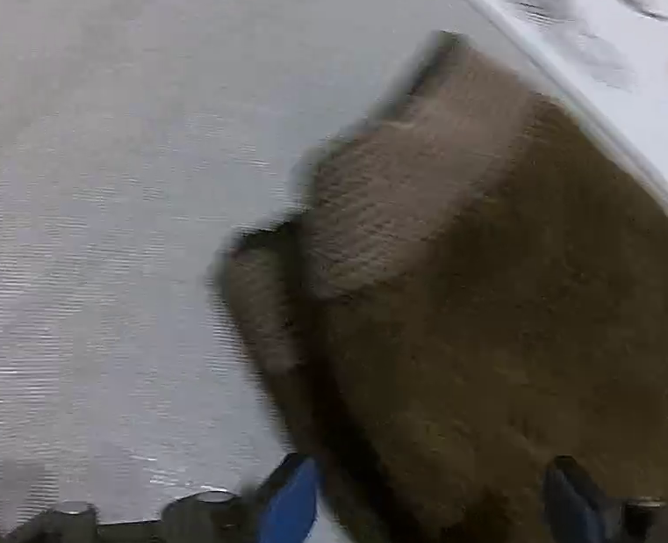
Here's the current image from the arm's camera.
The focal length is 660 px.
Query: Give the pixel coordinates of a ribbed cuff.
Result: (x=383, y=216)
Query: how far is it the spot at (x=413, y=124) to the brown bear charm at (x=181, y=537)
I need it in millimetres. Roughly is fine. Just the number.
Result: Not in this picture
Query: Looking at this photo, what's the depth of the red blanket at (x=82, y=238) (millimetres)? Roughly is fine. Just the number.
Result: Red blanket not found
